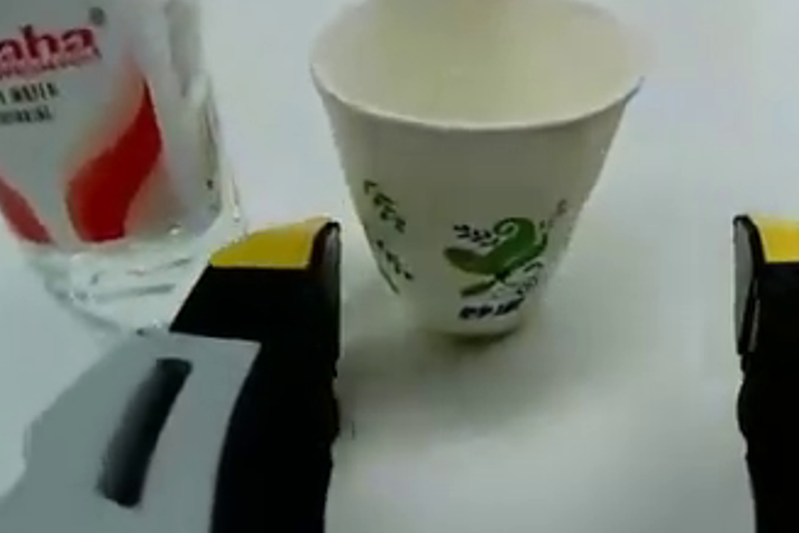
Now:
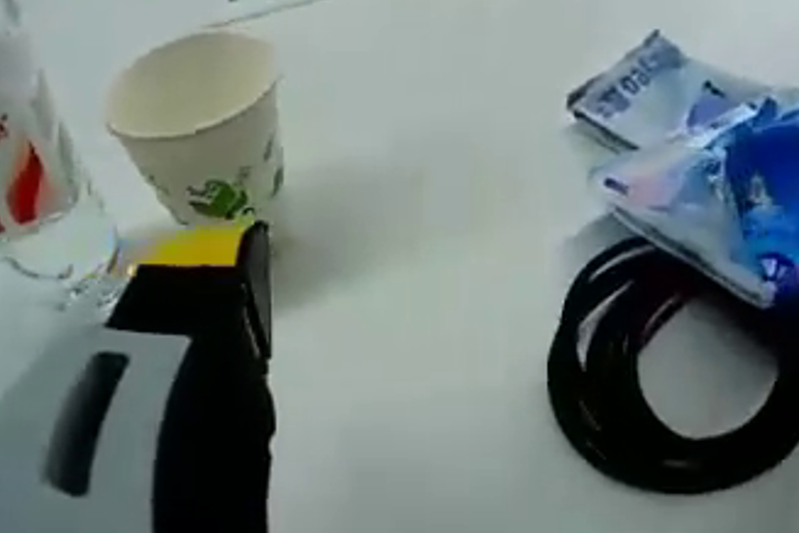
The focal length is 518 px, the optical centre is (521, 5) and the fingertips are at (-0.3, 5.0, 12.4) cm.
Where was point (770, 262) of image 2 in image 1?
out of view
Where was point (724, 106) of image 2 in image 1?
out of view
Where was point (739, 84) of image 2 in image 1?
out of view
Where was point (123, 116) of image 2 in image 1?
[348, 74]
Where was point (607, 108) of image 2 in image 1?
out of view
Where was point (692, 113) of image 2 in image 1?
out of view
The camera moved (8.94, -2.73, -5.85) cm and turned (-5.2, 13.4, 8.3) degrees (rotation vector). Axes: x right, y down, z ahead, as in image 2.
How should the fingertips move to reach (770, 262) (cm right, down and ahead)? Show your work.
Same point in image 1: out of view, so can't triangulate
Depth ≈ 15.4 cm
Right of the camera ≈ 8.9 cm
Down from the camera ≈ 9.2 cm
From the fingertips = (right, down, depth) - fingertips = (8.9, 9.2, 15.4) - (-0.3, 5.0, 12.4) = (9.2, 4.2, 3.0) cm
Between the fingers? no
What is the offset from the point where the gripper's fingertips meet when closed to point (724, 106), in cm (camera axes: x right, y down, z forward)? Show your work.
Same point in image 1: out of view, so can't triangulate
Depth ≈ 29.9 cm
Right of the camera ≈ 12.5 cm
Down from the camera ≈ 6.2 cm
From the fingertips = (right, down, depth) - fingertips = (12.5, 6.2, 29.9) - (-0.3, 5.0, 12.4) = (12.8, 1.2, 17.5) cm
Between the fingers? no
